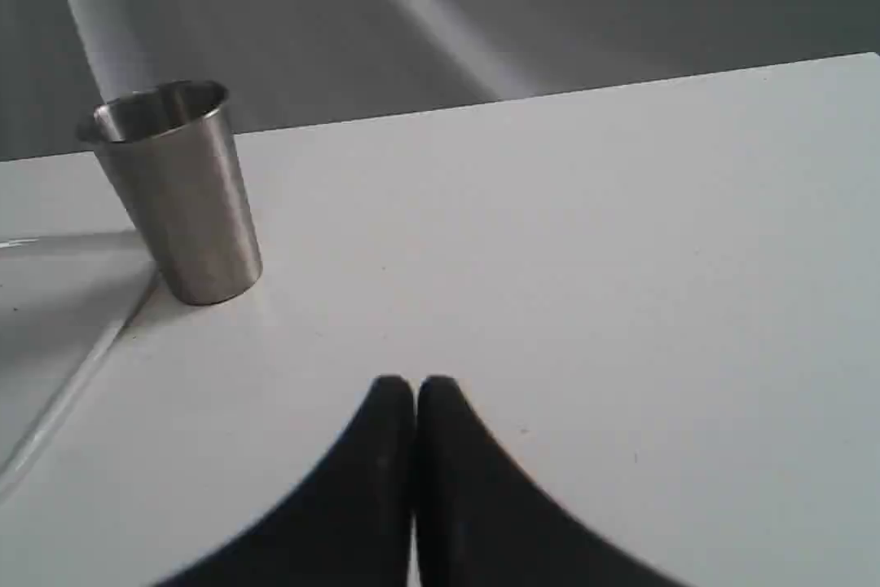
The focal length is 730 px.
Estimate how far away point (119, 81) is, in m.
1.240
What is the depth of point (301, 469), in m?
0.340
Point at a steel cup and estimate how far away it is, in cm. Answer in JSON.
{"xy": [174, 187], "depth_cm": 41.2}
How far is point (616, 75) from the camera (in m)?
1.186
